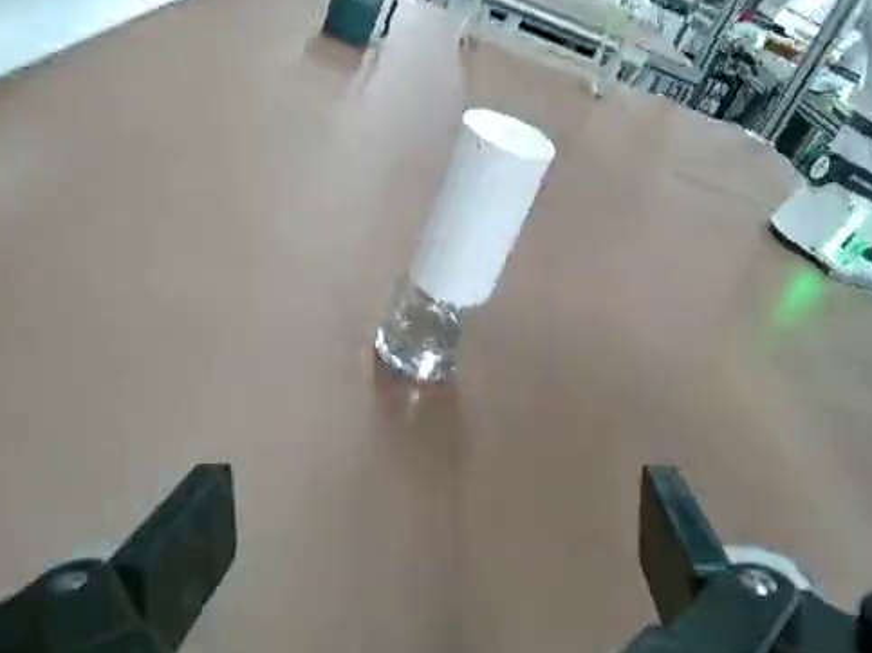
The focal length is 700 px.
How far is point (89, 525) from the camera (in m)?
0.310
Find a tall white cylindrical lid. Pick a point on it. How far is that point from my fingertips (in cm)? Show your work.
Where the fingertips would meet: at (442, 477), depth: about 15.6 cm
Tall white cylindrical lid: at (502, 157), depth: about 39.8 cm
Ahead = object depth - fingertip depth = 39.8 - 15.6 = 24.2 cm
Right of the fingertips: about 2.1 cm
Down from the fingertips: about -10.3 cm
Total distance = sqrt(ahead^2 + right^2 + down^2) = sqrt(24.2^2 + 2.1^2 + (-10.3)^2) = 26.4 cm
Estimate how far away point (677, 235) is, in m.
0.895
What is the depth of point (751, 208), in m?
1.122
